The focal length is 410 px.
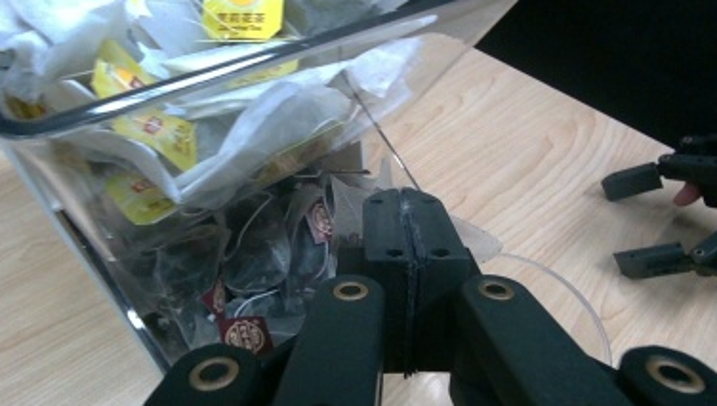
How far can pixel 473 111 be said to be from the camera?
424mm

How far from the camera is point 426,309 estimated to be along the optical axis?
83mm

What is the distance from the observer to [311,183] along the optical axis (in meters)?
0.199

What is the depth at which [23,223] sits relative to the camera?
11.01 inches

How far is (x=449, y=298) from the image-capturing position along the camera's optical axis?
8.3 centimetres

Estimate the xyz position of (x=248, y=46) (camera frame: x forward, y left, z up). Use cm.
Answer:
(14.2, 3.7, 5.3)

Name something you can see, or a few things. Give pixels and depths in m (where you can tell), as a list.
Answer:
- tea bag (475, 239)
- clear cup (567, 288)
- clear box (193, 155)
- counter (546, 155): 0.385 m

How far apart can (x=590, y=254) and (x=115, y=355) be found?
32.2 cm

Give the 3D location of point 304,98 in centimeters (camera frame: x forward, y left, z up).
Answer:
(10.2, 1.3, 2.6)

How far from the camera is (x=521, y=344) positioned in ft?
0.196

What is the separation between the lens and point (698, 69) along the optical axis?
91.3cm

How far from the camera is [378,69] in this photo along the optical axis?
0.132m

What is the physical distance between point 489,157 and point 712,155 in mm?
160

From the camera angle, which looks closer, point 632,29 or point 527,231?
point 527,231

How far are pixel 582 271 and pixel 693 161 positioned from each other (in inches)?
4.65

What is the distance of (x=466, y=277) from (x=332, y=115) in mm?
67

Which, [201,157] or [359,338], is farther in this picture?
[201,157]

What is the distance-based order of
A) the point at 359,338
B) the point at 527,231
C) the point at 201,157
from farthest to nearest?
the point at 527,231 → the point at 201,157 → the point at 359,338
